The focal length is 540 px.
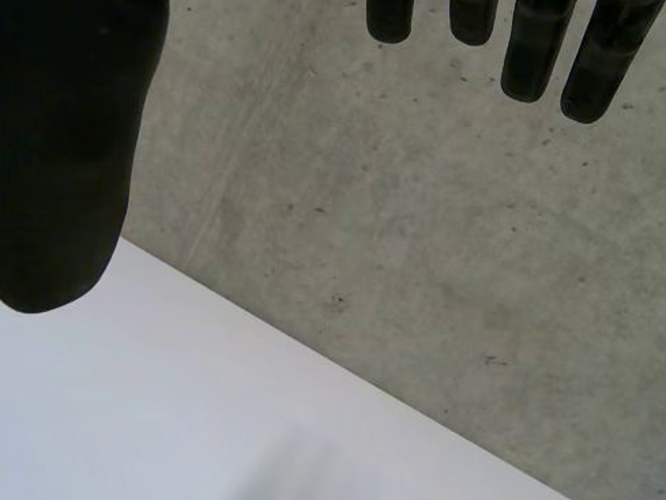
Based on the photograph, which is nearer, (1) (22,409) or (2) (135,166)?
(1) (22,409)

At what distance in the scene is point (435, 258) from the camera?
0.657 meters

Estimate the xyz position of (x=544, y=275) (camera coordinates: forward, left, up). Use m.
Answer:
(0.627, -0.252, -0.031)

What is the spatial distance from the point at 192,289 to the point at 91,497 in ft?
1.166

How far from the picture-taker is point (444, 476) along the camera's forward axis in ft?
1.917

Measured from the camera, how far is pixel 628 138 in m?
0.578

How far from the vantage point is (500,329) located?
649 millimetres

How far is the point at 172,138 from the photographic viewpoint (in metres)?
0.721

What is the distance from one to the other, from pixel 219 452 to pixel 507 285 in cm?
37.4

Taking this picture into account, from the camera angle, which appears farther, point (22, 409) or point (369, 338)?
point (369, 338)

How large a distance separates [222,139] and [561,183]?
16.76 inches

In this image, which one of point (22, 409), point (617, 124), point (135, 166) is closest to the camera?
point (22, 409)

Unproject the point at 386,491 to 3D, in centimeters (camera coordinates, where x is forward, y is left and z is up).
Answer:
(52.3, -5.2, -23.3)

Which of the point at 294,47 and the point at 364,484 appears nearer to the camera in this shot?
the point at 364,484

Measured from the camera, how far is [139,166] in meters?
0.740

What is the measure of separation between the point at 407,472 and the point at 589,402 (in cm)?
24.7

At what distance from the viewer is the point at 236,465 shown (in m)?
0.467

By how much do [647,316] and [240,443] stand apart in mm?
473

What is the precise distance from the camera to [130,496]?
39.4 cm

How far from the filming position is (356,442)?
0.571 m

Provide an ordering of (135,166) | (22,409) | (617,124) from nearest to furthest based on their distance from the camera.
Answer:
(22,409) → (617,124) → (135,166)

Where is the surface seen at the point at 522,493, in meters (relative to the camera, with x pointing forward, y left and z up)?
(0.620, -0.221, -0.285)

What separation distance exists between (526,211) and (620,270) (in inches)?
5.01
